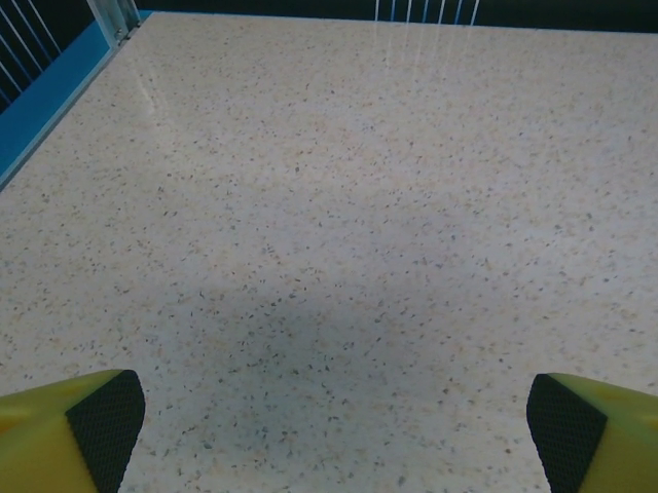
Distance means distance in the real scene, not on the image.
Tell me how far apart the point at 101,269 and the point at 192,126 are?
0.150 m

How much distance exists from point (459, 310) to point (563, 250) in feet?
0.289

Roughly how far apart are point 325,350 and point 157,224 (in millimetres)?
152

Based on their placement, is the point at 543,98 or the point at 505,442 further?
the point at 543,98

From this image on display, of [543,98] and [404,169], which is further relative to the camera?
[543,98]

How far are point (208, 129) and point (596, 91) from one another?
0.352m

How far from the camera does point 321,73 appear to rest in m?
0.390

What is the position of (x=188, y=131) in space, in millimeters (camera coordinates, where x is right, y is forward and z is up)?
(-121, 343, 98)

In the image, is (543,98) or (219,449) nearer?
(219,449)

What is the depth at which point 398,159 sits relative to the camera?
31.5cm

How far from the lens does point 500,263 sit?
0.256 meters

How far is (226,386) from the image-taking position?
0.214 m

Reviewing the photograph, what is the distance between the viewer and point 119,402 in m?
0.084

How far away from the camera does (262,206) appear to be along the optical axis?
11.40 inches

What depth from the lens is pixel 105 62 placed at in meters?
0.417

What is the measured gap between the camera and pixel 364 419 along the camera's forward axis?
0.666ft

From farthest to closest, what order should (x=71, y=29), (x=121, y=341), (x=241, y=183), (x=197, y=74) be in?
1. (x=71, y=29)
2. (x=197, y=74)
3. (x=241, y=183)
4. (x=121, y=341)

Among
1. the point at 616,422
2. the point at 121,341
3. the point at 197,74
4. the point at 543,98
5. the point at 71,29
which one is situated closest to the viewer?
the point at 616,422

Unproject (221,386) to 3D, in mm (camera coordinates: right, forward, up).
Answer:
(-58, 214, -76)

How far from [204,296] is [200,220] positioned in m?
0.063

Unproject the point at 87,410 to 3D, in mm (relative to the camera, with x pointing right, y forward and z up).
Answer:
(-45, 74, -31)

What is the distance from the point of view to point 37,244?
0.901 ft

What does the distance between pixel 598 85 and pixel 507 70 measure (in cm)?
8.2
